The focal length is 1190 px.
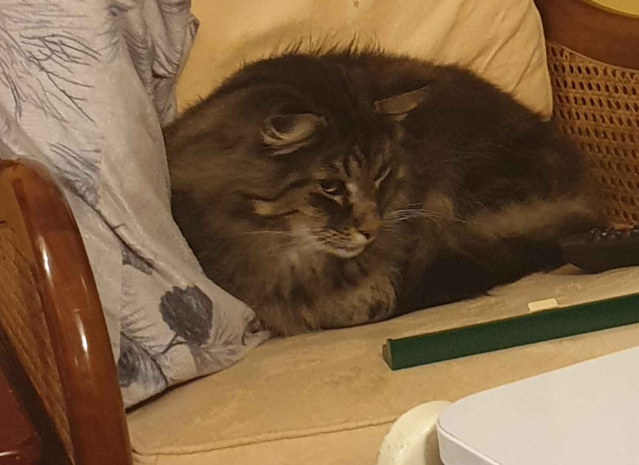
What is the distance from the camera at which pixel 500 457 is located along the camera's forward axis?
0.47 metres

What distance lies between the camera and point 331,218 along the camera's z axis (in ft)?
4.02

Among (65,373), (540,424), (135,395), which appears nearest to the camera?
(540,424)

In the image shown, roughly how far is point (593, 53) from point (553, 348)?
0.57m

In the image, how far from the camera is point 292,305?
120cm

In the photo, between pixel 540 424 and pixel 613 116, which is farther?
pixel 613 116

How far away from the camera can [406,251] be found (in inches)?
48.5

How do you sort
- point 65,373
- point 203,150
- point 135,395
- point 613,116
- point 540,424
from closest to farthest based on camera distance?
point 540,424, point 65,373, point 135,395, point 203,150, point 613,116

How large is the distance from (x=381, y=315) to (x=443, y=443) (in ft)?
2.31

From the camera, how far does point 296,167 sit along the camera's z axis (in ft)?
4.01

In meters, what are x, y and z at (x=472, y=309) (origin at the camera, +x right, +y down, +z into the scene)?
(0.15, 0.08, 1.19)

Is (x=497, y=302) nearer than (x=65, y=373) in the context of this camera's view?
No

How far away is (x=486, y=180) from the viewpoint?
130cm

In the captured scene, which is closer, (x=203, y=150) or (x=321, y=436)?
(x=321, y=436)

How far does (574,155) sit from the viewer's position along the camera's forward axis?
1367 mm

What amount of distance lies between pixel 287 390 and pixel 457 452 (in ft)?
1.73

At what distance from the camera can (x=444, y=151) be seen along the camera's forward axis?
1.30 metres

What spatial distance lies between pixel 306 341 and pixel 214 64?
379mm

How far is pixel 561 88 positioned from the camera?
154cm

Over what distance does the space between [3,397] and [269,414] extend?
0.68 feet

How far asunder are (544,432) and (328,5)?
1029 mm

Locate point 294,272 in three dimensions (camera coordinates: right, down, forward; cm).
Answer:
(-3, 4, 121)

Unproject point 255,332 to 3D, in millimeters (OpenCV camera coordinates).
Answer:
(-63, 99, 1182)
